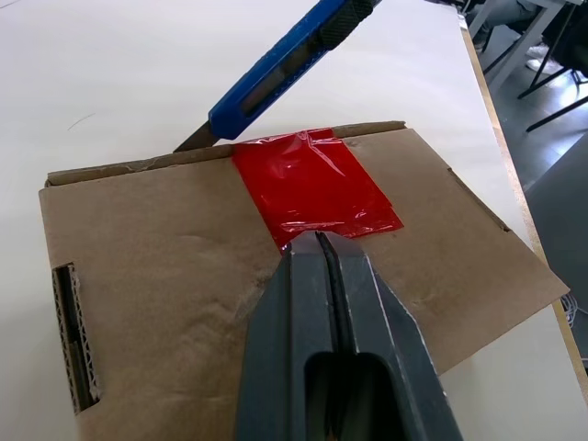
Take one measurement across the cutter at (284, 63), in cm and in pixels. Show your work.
True size ≈ 1.4 cm
Edge pixels: (270, 49), (299, 78)
Size in pixels = √((299 − 270)² + (78 − 49)²) = 41 px
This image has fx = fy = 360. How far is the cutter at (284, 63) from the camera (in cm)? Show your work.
Distance from the camera = focal length × true size ÷ size in pixels = 360 × 1.4 ÷ 41 = 12.3 cm
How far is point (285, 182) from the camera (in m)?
0.132
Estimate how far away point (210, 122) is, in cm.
13.7
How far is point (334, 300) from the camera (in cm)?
6.7
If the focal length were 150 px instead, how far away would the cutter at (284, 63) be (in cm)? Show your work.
Distance from the camera = focal length × true size ÷ size in pixels = 150 × 1.4 ÷ 41 = 5.1 cm
